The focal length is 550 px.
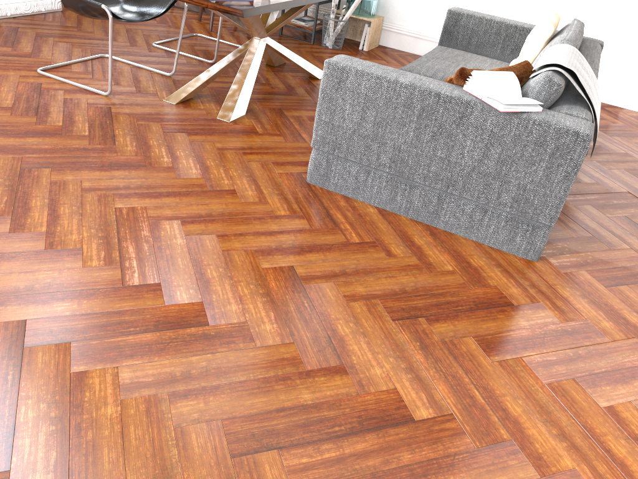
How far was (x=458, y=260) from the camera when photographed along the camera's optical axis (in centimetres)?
252

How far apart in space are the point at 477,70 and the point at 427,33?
11.4ft

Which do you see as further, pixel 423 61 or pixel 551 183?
pixel 423 61

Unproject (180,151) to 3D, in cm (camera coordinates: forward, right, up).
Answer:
(304, -76, 55)

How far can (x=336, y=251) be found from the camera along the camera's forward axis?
7.99 feet

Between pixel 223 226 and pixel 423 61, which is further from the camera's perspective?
pixel 423 61

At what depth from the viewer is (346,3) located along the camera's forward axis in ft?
18.3

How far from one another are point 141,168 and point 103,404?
1521 mm

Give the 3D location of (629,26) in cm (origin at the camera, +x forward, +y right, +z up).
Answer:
(497, 279, 202)

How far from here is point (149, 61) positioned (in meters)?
4.29

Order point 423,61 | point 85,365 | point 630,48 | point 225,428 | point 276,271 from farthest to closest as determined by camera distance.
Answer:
point 630,48
point 423,61
point 276,271
point 85,365
point 225,428

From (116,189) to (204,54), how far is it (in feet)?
8.15

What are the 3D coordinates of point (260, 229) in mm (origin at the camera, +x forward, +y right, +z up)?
(2488, -262, 98)

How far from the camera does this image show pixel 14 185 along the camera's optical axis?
98.1 inches

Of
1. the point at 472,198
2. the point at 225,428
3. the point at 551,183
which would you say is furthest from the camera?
the point at 472,198

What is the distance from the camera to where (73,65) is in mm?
3950

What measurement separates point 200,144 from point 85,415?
1936 mm

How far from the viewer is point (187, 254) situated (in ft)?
7.38

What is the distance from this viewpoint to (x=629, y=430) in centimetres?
180

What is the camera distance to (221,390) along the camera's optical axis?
5.54 ft

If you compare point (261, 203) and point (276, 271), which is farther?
point (261, 203)

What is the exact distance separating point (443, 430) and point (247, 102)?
2.66m

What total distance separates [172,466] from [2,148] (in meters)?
2.08
